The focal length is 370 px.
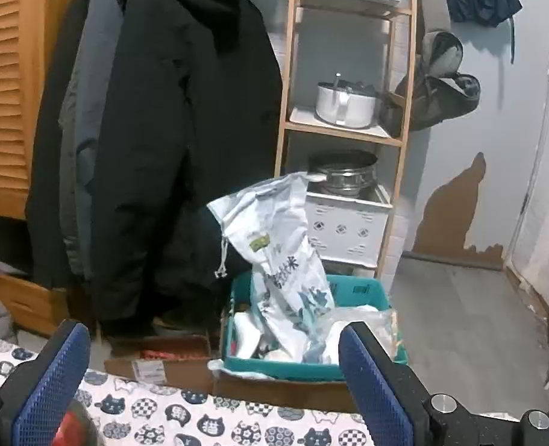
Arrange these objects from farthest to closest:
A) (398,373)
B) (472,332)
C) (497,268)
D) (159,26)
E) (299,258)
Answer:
(497,268) > (472,332) > (299,258) > (159,26) > (398,373)

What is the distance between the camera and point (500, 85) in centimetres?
141.7

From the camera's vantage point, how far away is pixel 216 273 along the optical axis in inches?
26.35

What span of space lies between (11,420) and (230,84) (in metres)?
0.793

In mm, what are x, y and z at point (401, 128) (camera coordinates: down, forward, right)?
(-219, 817, 302)

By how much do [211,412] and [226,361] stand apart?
0.154 metres

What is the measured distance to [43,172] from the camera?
657 millimetres

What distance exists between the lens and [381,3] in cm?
69.9

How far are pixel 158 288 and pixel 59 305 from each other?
1.164 feet

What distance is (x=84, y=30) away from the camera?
599 mm

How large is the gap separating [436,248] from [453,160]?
0.457 meters

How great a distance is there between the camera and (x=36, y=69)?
0.627m

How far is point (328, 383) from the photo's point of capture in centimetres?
64.6

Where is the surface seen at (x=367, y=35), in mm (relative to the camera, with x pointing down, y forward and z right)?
(-552, 986, 294)

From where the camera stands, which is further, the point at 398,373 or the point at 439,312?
the point at 439,312

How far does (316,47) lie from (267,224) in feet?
2.077

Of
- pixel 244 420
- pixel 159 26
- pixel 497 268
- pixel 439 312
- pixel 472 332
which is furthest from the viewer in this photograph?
pixel 497 268

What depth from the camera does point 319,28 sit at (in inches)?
39.03

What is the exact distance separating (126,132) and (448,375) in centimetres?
122.0

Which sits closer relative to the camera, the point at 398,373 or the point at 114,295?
the point at 398,373

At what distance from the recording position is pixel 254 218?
25.93 inches

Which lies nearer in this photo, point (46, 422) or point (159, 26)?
point (46, 422)

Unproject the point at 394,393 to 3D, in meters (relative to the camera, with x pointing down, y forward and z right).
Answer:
(0.041, 0.081, 0.031)
